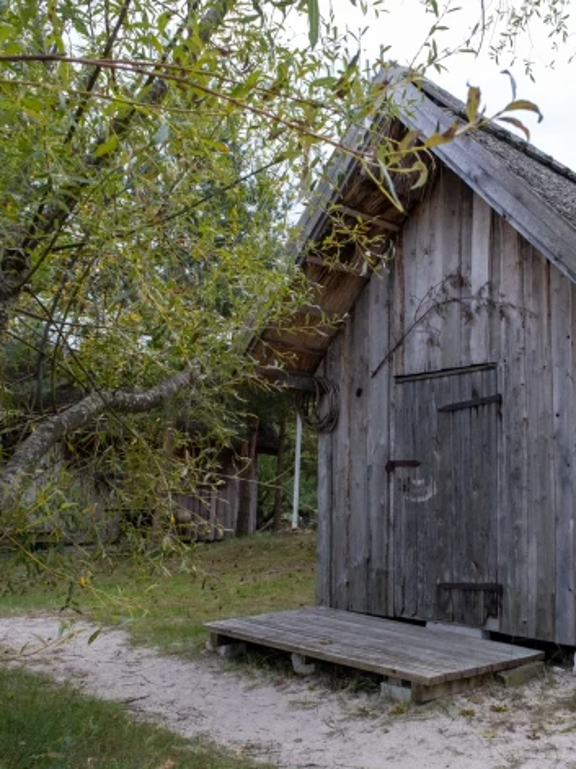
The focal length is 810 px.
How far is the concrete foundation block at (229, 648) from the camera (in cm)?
611.3
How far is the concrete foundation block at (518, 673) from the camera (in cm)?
507.8
